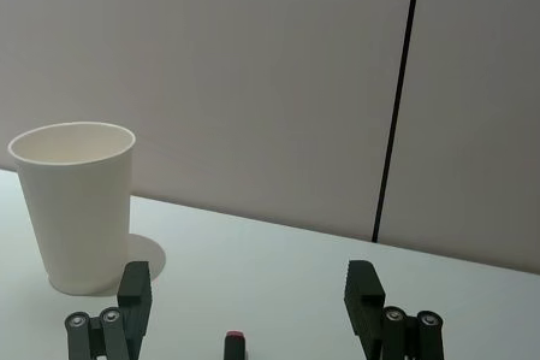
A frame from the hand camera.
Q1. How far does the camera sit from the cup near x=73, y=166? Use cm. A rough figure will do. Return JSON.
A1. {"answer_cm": 30}

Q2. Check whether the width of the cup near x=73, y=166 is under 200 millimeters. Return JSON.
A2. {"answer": true}

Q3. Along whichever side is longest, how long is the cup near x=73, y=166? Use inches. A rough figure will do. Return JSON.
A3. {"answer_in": 5}

